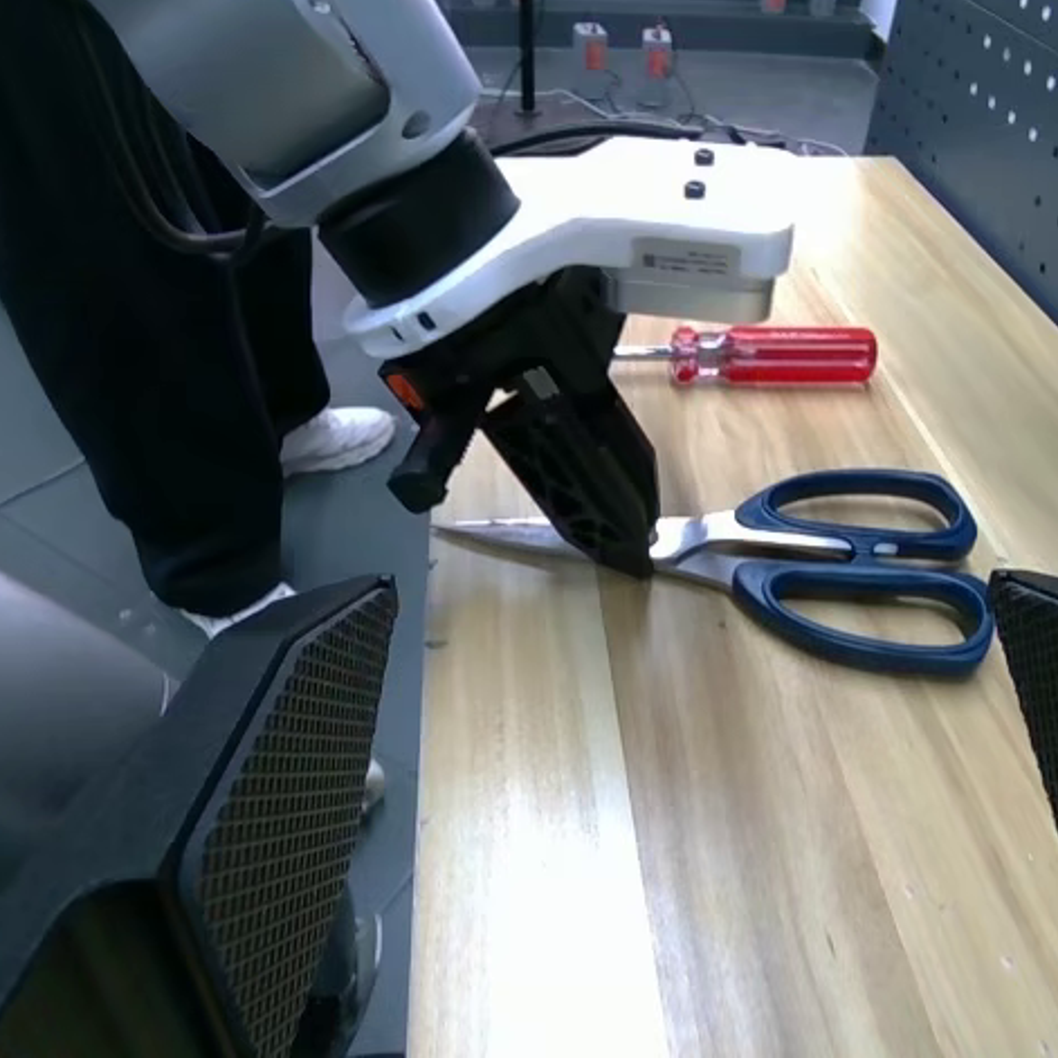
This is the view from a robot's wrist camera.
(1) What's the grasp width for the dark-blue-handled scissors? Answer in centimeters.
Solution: 9.6 cm
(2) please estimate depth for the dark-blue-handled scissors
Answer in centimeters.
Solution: 29.1 cm
